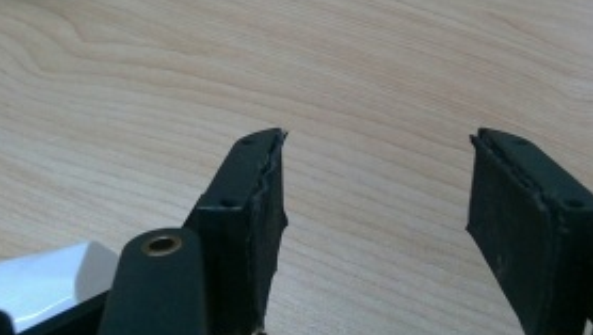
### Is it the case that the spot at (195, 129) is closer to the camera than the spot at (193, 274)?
Nope

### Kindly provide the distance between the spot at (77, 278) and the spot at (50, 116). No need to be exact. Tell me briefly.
Estimated: 114 millimetres.

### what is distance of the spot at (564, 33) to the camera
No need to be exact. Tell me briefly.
Close to 229 millimetres.

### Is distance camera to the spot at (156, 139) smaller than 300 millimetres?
Yep

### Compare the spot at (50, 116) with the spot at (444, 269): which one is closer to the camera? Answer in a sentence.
The spot at (444, 269) is nearer the lens.

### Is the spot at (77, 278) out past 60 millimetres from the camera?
Yep

